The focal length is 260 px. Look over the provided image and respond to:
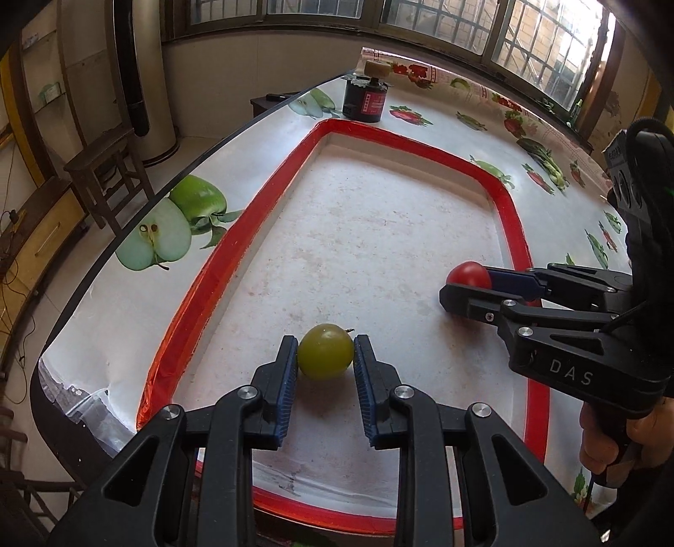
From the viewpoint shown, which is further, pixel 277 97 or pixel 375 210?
pixel 277 97

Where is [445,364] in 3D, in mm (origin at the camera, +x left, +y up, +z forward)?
(-72, -53, 136)

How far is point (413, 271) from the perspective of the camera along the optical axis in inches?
6.75

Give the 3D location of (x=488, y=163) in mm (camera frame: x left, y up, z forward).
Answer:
(-249, 172, 308)

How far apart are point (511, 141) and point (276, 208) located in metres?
0.587

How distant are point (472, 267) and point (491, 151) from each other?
350 mm

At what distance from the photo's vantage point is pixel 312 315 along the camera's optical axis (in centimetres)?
14.5

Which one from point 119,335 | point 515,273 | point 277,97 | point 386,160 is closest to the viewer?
point 119,335

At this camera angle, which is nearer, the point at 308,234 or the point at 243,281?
the point at 243,281

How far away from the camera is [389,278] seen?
0.545ft

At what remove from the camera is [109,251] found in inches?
5.41

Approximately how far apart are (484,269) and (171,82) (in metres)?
2.150

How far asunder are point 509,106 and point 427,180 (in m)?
0.451

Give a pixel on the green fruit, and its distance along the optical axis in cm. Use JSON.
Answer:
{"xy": [325, 351], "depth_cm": 11.1}

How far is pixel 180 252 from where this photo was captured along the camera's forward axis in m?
0.154

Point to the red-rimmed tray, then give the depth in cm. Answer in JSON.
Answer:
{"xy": [270, 202], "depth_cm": 16.8}

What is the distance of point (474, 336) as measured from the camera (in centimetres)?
14.8

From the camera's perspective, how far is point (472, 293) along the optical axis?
129 mm

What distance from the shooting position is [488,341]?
14.7 centimetres
